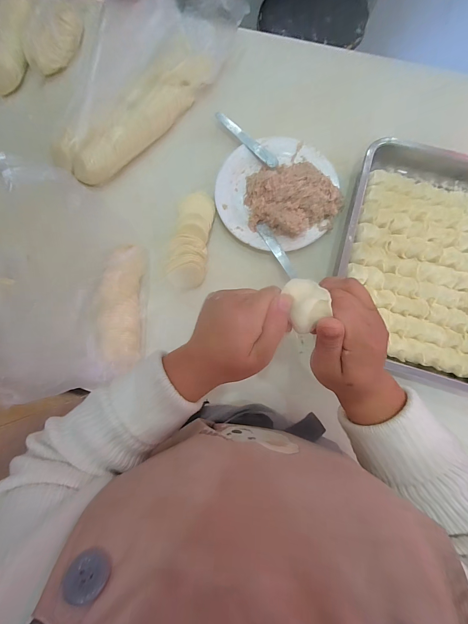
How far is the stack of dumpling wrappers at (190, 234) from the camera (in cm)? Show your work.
Edges: (198, 192), (183, 289)
Real span ≈ 17.8 cm
Apparent span = √((198 - 183)² + (289 - 192)²) = 98 px
Focal length ≈ 280 px
Depth = focal length × real span / apparent span = 280 × 17.8 / 98 = 50.9 cm
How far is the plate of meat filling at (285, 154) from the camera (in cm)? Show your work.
Edges: (214, 186), (339, 185)
Real span ≈ 22.8 cm
Apparent span = √((339 - 214)² + (186 - 185)²) = 125 px
Depth = focal length × real span / apparent span = 280 × 22.8 / 125 = 51.1 cm
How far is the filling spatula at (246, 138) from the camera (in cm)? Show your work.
Edges: (216, 114), (277, 166)
Real span ≈ 15.4 cm
Apparent span = √((277 - 216)² + (166 - 114)²) = 80 px
Depth = focal length × real span / apparent span = 280 × 15.4 / 80 = 53.9 cm
